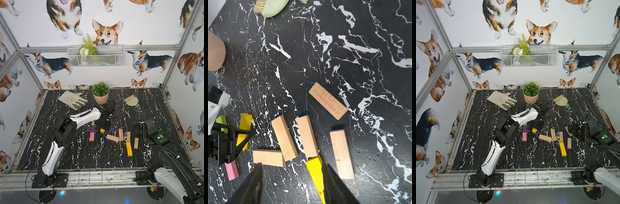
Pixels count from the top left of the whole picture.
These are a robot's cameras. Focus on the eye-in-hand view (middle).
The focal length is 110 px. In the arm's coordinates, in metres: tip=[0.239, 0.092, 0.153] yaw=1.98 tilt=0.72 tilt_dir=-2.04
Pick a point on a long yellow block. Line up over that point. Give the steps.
Long yellow block: pixel (315, 169)
Where the gripper would land: (330, 136)
Offset right in the picture: about -0.024 m
Offset up in the picture: about -0.058 m
Picture right, in the arm's axes = (cos(yaw), sin(yaw)) = (cos(1.98), sin(1.98)) = (-0.398, 0.917)
Picture up, in the arm's axes = (-sin(yaw), cos(yaw)) = (-0.917, -0.398)
Move = offset right * picture right + offset up * picture up = -0.024 * (-0.398, 0.917) + (-0.058) * (-0.917, -0.398) = (0.063, 0.001) m
Target = tip + move = (0.239, 0.092) + (0.063, 0.001) = (0.302, 0.093) m
Distance to move = sqrt(0.063^2 + 0.001^2) = 0.063 m
Lined up before the move (within 0.02 m)? 0.063 >= 0.02, so no
